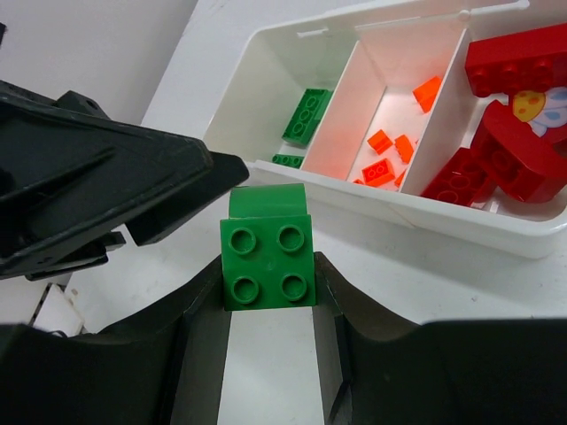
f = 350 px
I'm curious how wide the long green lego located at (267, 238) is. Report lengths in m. Maybe 0.033 metres.
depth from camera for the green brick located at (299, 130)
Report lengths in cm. About 37.3 centimetres from the camera.
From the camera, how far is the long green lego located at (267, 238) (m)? About 0.128 metres.
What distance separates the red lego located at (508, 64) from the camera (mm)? Somewhere near 203 millimetres.
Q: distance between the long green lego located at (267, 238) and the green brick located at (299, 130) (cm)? About 26.5 centimetres, straight-line.
